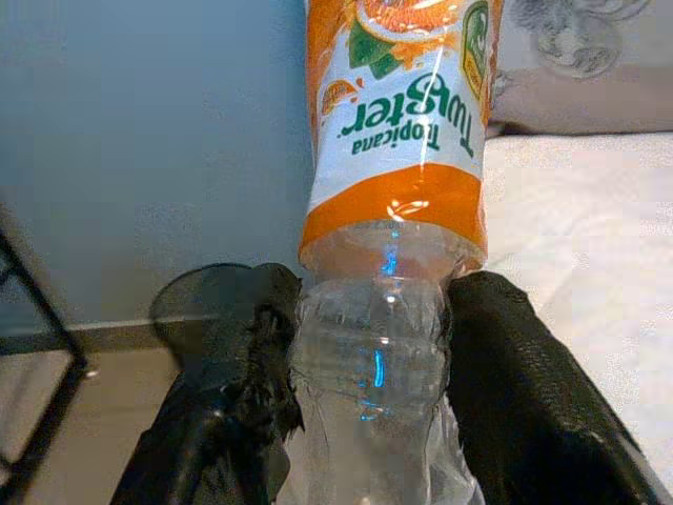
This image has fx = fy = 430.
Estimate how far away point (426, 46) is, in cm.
9.0
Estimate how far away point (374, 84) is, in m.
0.091
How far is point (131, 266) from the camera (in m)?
0.870
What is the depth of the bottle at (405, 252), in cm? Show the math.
Real size ≈ 4.0 cm
Edges: (299, 248), (484, 255)
Size in the image = √((484 − 299)² + (255 − 248)²) = 185 px
Distance from the camera = focal length × real size ÷ size in the image = 430 × 4.0 ÷ 185 = 9.3 cm
